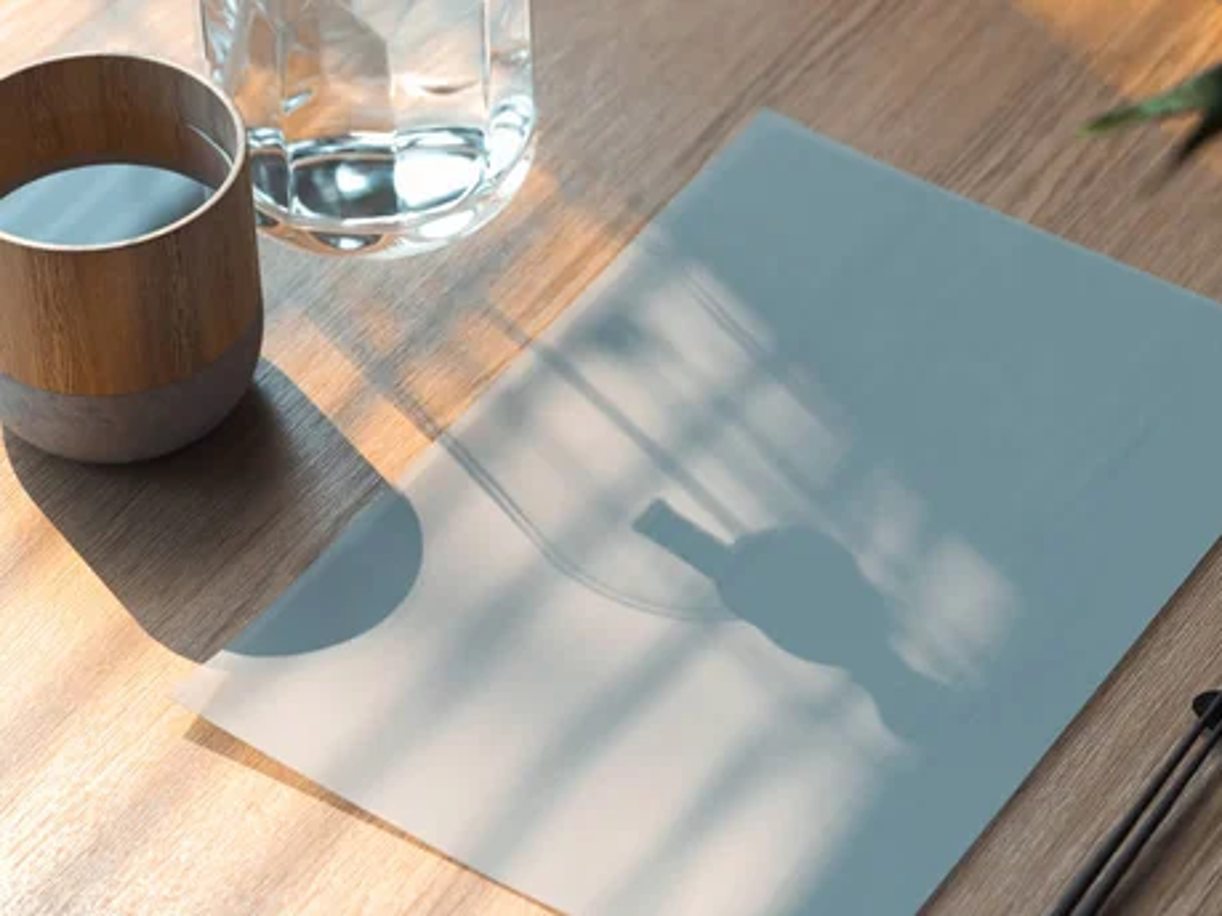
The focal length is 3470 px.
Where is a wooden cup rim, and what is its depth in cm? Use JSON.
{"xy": [115, 243], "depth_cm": 91.4}
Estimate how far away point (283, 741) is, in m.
0.911
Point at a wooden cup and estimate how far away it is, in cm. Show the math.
Position in the image: (107, 299)
Endpoints: (75, 59), (134, 459)
Apparent size = √((134 − 75)² + (459 − 59)²) = 404 px
Actual size ≈ 11.0 cm
Distance = focal length × actual size ÷ apparent size = 3470 × 11.0 ÷ 404 = 94.5 cm
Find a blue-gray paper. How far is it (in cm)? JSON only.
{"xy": [776, 563], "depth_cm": 95.7}
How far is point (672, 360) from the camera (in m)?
1.007
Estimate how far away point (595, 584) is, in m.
0.951
